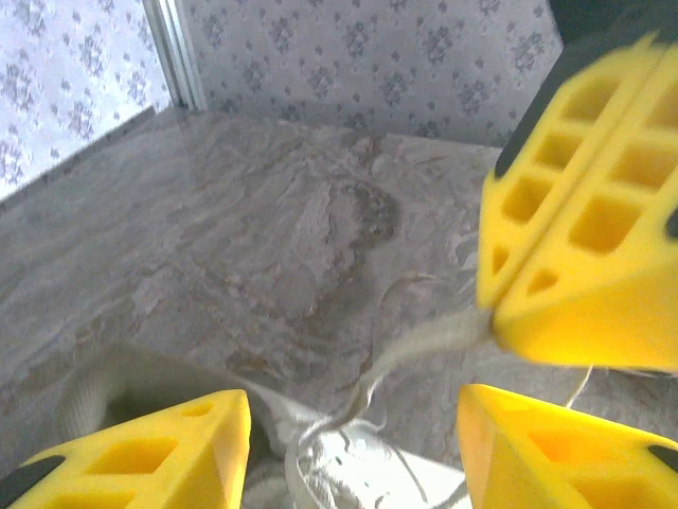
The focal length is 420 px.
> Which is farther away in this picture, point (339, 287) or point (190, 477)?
That's point (339, 287).
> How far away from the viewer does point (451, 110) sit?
Roughly 61.1cm.
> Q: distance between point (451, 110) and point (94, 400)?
It's about 58.0cm.
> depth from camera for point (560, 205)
That's 8.2cm.
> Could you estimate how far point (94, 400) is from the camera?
The depth is 17.3cm.
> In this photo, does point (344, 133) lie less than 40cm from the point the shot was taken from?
No.
